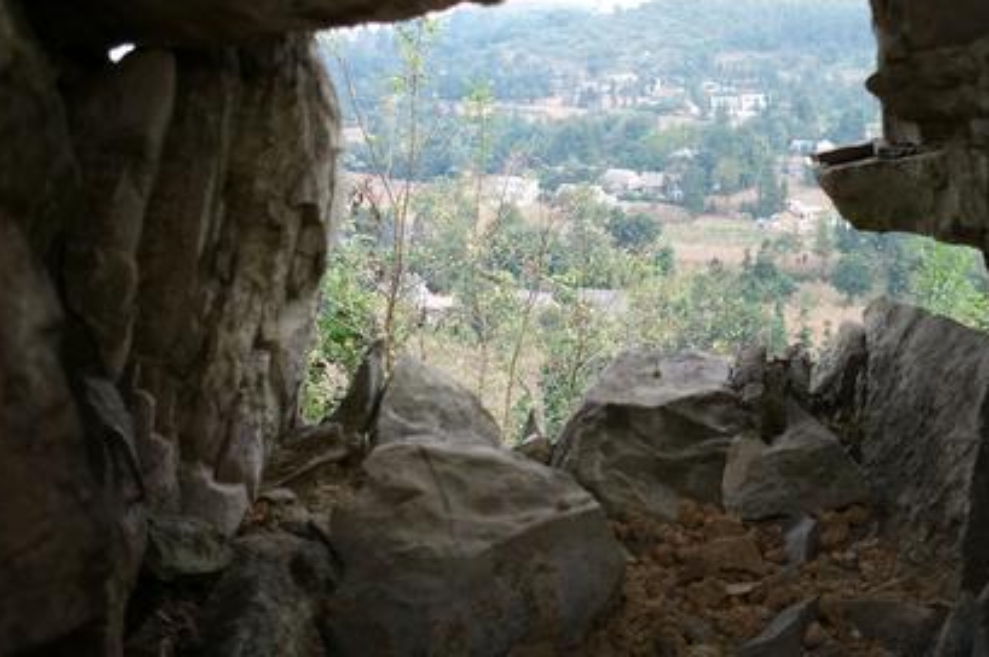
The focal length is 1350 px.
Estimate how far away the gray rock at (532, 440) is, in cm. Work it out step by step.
Edge pixels: (535, 410), (516, 452)
Real span: about 23.3 cm
Span in the image = sqrt((535 - 516)^2 + (452 - 410)^2) = 46 px
Depth = focal length * real span / span in the image = 1350 * 23.3 / 46 = 683.8 cm
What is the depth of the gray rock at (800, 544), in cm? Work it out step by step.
Edge pixels: (800, 517), (800, 565)
Real span: about 19.9 cm
Span in the image = 565 - 517 = 48 px
Depth = focal length * real span / span in the image = 1350 * 19.9 / 48 = 559.7 cm
